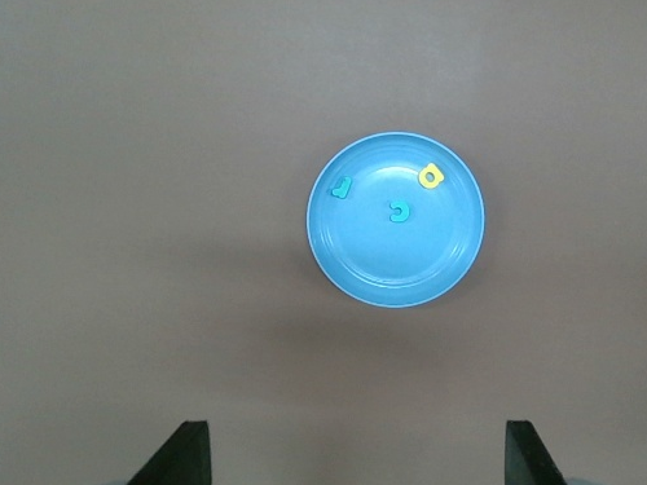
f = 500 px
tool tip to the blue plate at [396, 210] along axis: 0.418 meters
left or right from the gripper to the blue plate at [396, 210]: Right
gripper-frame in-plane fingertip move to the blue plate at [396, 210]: Right 0.016 meters and up 0.063 meters
